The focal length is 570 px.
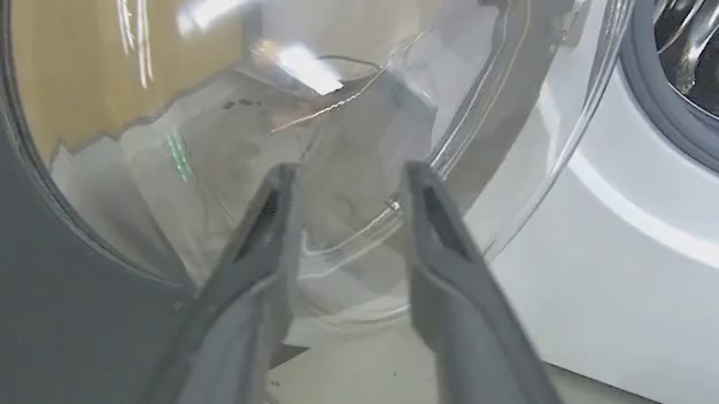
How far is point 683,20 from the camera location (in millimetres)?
748

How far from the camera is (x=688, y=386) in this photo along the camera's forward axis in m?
0.61

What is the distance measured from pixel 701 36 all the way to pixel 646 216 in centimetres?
38.3

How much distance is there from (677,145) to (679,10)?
0.36 m

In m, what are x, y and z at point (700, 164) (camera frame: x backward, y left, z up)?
(-0.495, -0.303, 0.033)

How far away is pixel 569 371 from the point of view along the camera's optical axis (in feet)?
2.20

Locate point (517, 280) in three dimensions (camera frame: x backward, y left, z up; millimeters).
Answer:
(-626, -171, -85)

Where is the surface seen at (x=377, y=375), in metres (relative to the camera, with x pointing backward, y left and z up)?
(-0.701, -0.020, -0.209)

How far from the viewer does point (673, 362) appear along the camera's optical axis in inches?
23.76

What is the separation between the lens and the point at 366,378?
699 millimetres

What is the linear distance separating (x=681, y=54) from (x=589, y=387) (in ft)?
1.55

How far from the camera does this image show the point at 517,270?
618mm

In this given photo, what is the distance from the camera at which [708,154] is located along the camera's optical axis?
48.6cm

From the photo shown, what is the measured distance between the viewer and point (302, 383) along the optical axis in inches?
27.28

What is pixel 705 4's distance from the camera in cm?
72.8
